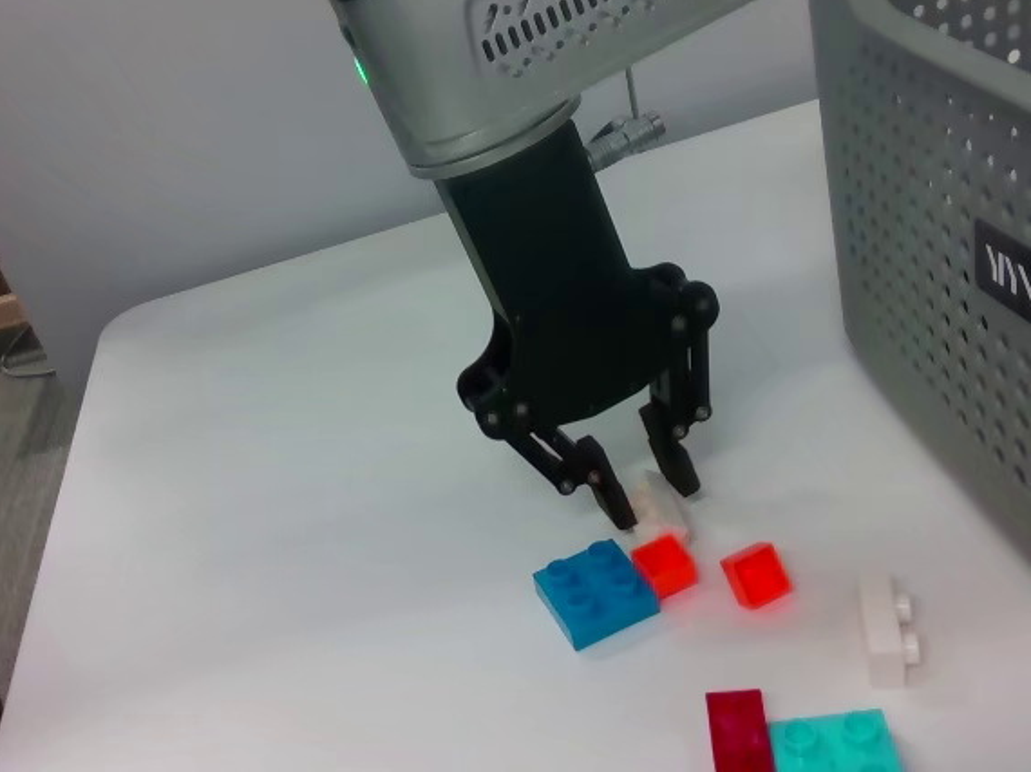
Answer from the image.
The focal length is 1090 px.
- the blue block at (594, 592) width (real) (mm): 31
- the blue block at (594, 592) depth (mm): 364
- range to the black label at (1001, 257) (mm): 295
- depth to the small white block at (892, 646) (mm): 314
